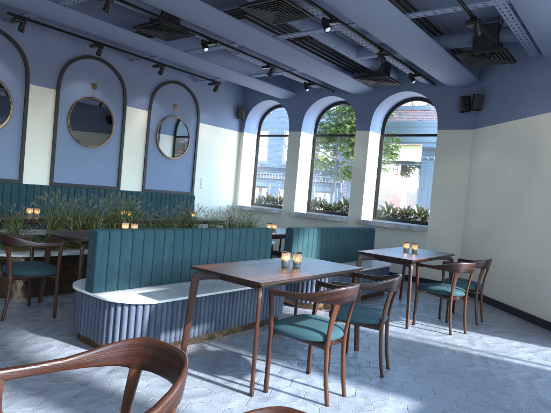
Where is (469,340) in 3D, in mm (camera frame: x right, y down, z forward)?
(2021, 1399, 4973)

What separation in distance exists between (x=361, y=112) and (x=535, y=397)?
6.46 m

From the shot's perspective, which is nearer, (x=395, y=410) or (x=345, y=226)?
(x=395, y=410)

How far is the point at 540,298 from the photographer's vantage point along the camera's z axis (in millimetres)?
5938

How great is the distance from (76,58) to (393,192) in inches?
240

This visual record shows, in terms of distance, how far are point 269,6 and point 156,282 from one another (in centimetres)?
331

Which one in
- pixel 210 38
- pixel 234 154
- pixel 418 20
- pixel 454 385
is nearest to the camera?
pixel 454 385

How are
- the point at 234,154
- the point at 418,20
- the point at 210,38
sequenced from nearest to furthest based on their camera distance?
the point at 418,20, the point at 210,38, the point at 234,154

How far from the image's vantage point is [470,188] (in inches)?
308

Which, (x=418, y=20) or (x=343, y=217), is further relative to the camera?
(x=343, y=217)

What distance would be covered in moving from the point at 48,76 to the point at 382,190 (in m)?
6.22

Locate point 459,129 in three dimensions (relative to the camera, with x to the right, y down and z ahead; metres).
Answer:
(3.09, -1.30, 8.01)

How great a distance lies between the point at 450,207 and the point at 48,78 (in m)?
6.86

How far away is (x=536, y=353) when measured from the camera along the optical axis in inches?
187

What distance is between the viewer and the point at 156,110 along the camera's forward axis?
9.18 m

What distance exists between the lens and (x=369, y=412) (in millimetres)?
3085

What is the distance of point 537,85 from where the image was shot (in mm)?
6342

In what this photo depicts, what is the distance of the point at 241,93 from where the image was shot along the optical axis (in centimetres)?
1100

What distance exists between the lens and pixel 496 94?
7287 mm

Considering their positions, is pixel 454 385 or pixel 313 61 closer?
pixel 454 385

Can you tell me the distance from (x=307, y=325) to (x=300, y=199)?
706cm

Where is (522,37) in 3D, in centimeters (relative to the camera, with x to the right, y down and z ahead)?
(298, -204, 577)

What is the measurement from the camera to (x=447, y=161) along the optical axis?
812cm
